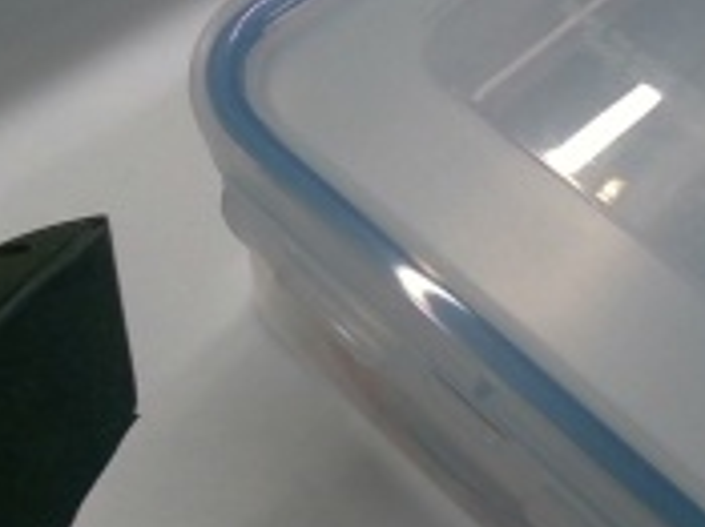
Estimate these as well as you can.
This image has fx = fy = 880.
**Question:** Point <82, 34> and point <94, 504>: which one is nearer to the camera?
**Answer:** Point <94, 504>.

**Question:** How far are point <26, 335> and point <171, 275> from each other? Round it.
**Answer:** 9 cm.

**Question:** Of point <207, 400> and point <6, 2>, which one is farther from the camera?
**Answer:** Point <6, 2>.

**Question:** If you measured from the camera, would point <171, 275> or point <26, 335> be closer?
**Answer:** Point <26, 335>.

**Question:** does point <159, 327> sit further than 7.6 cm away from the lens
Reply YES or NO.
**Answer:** YES.

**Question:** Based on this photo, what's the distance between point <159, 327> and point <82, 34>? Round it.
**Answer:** 8 cm.

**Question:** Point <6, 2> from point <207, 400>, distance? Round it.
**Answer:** 11 cm.

